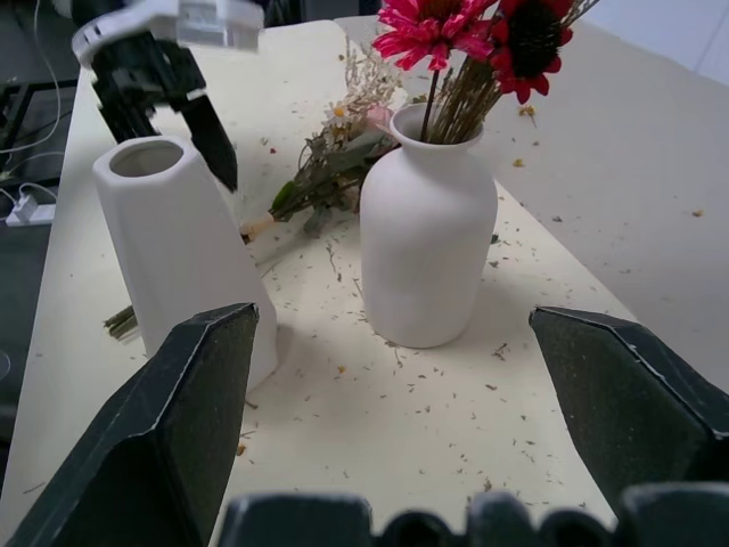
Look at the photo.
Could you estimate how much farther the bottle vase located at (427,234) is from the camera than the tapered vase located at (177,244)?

1.3 inches

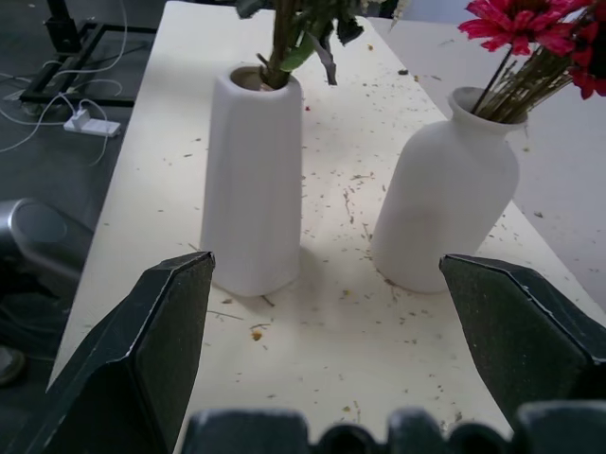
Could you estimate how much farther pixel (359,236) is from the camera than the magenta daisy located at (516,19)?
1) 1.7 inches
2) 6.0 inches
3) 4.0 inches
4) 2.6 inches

2)

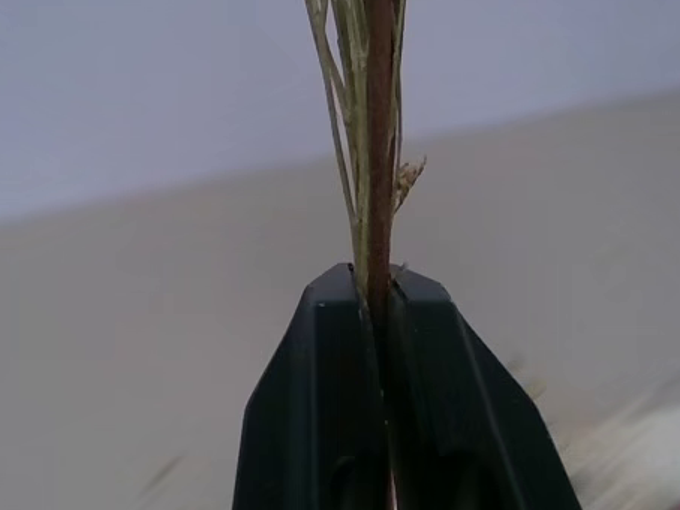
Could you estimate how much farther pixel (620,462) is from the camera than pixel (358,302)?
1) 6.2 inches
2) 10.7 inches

2)

